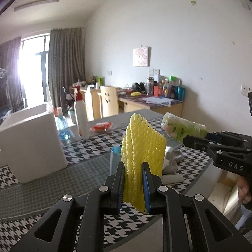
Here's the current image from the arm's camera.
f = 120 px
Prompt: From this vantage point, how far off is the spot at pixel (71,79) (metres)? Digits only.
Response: 3.149

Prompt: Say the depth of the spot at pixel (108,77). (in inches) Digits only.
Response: 89.1

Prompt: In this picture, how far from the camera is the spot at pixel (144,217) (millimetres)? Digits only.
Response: 168

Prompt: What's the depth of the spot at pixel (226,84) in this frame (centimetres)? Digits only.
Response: 74.9

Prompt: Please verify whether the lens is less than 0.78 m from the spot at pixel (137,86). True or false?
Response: false

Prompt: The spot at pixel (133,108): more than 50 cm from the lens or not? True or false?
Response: true

